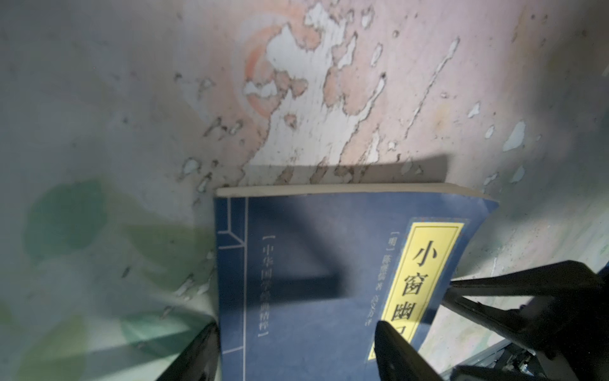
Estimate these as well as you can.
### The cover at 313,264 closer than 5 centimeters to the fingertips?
yes

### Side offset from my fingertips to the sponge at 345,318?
This image doesn't seem to have a sponge in it.

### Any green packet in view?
no

